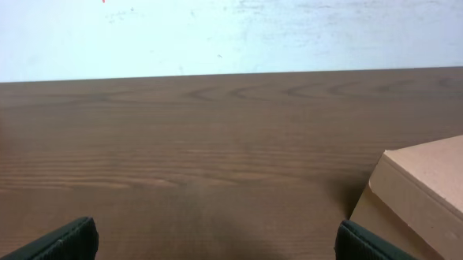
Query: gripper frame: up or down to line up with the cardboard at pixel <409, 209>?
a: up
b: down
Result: b: down
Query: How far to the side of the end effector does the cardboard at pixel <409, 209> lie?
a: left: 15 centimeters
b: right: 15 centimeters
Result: b: right: 15 centimeters
